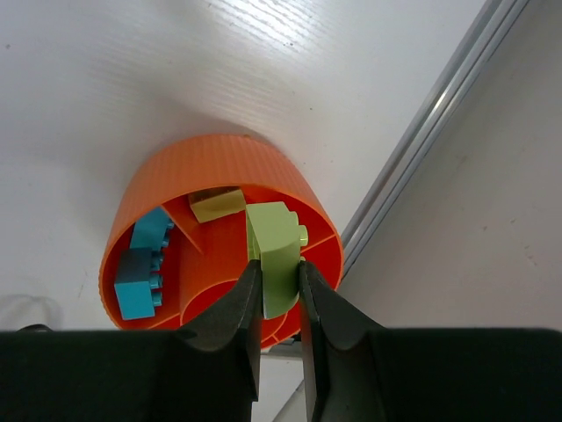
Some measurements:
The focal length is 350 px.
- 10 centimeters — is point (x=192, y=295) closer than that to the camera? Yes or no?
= no
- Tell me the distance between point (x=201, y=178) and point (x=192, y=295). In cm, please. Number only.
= 6
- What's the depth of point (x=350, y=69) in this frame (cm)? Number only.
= 25
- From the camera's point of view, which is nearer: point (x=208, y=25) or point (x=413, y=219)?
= point (x=208, y=25)
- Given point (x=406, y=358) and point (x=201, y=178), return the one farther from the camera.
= point (x=201, y=178)
